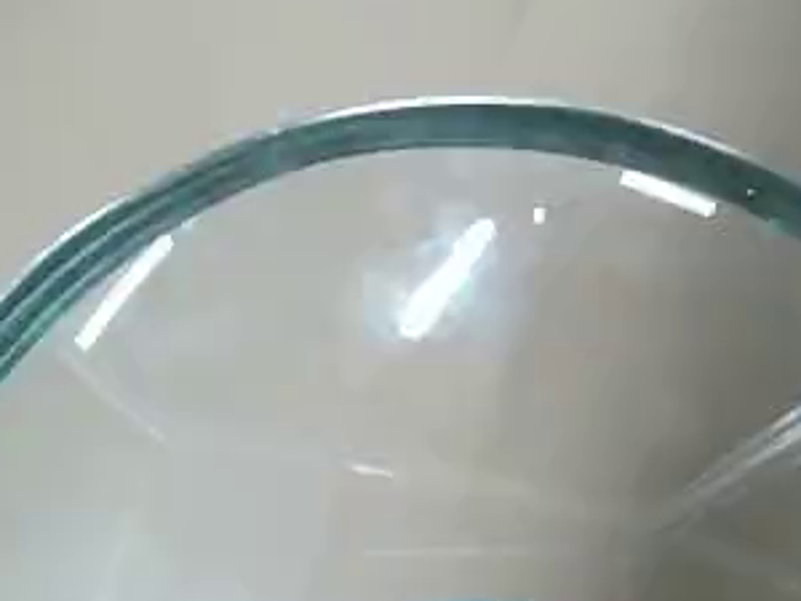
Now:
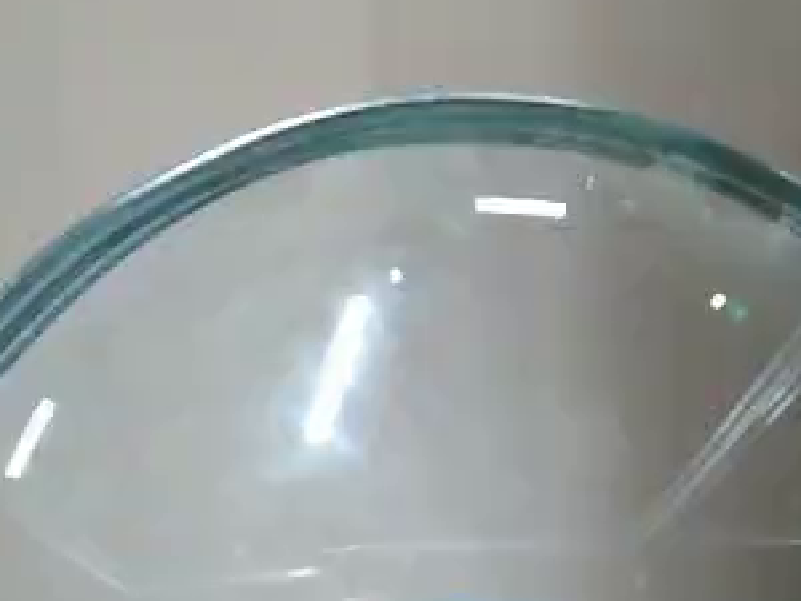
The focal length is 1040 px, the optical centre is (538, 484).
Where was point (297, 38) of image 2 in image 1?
[54, 169]
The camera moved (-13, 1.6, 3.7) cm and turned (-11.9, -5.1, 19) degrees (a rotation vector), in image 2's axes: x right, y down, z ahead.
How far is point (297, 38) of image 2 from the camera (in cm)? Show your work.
Match in image 1: (54, 169)
Lens distortion: small
Without the rotation = (54, 169) rotated by (11.9, 5.1, -19) degrees = (19, 110)
Parallax in x = 19 - 297 = -278 px
Pixels from centre = 19 - 538 = -519 px
Depth = (focal length × move right - pixels from centre × move ahead) / parallax = (1040 × (-13) - (-519) × 3.7) / (-278) = (-13520 - (-1920.3)) / (-278) = -11599.7 / (-278) = 41.7 cm
